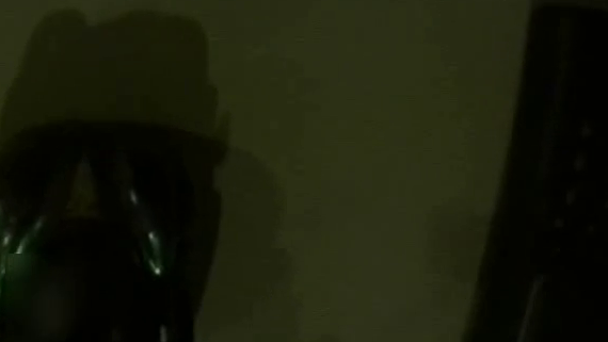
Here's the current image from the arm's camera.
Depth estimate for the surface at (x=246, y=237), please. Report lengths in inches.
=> 9.6 in.
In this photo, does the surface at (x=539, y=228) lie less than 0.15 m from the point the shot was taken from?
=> No.
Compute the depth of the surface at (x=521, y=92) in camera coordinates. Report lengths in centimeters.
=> 25.5 cm.
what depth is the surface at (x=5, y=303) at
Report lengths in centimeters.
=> 19.5 cm.
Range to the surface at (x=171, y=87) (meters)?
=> 0.230 m.
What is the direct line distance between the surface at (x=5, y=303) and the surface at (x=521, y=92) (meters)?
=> 0.166 m.
